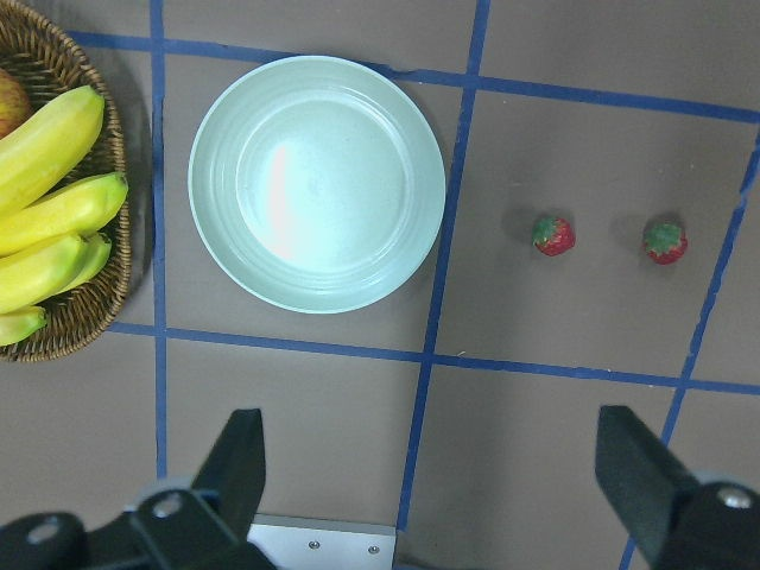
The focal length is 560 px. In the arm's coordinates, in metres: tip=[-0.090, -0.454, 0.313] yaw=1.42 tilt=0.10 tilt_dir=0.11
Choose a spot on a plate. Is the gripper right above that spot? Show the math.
Plate: pixel (317, 181)
Where the gripper would land: (401, 218)
Error right in the picture: about -0.066 m
Error up in the picture: about 0.030 m
Picture right, in the arm's axes = (cos(yaw), sin(yaw)) = (cos(1.42), sin(1.42)) = (0.150, 0.989)
Picture up, in the arm's axes = (-sin(yaw), cos(yaw)) = (-0.989, 0.150)
Move = error right * picture right + error up * picture up = -0.066 * (0.150, 0.989) + 0.030 * (-0.989, 0.150) = (-0.040, -0.061) m
Goal = tip + move = (-0.090, -0.454) + (-0.040, -0.061) = (-0.130, -0.515) m
Distance to move = sqrt((-0.040)^2 + (-0.061)^2) = 0.073 m
Lined up (within 0.02 m)? 0.073 >= 0.02, so no
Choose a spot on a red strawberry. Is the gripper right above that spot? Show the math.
Red strawberry: pixel (552, 234)
Where the gripper would land: (401, 218)
Error right in the picture: about 0.118 m
Error up in the picture: about -0.011 m
Picture right, in the arm's axes = (cos(yaw), sin(yaw)) = (cos(1.42), sin(1.42)) = (0.150, 0.989)
Picture up, in the arm's axes = (-sin(yaw), cos(yaw)) = (-0.989, 0.150)
Move = error right * picture right + error up * picture up = 0.118 * (0.150, 0.989) + (-0.011) * (-0.989, 0.150) = (0.029, 0.115) m
Goal = tip + move = (-0.090, -0.454) + (0.029, 0.115) = (-0.061, -0.339) m
Distance to move = sqrt(0.029^2 + 0.115^2) = 0.119 m
Lined up (within 0.02 m)? 0.119 >= 0.02, so no
